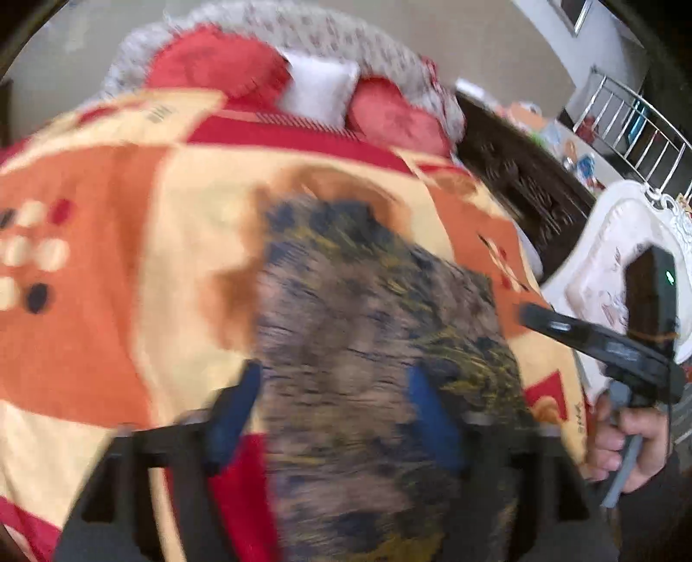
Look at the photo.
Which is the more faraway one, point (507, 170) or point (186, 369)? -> Point (507, 170).
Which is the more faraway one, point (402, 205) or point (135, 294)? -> Point (402, 205).
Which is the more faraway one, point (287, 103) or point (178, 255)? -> Point (287, 103).
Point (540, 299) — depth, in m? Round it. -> 0.38 m.
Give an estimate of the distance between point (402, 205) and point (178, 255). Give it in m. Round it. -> 0.22 m.
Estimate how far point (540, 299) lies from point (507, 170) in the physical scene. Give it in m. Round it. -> 0.84 m.
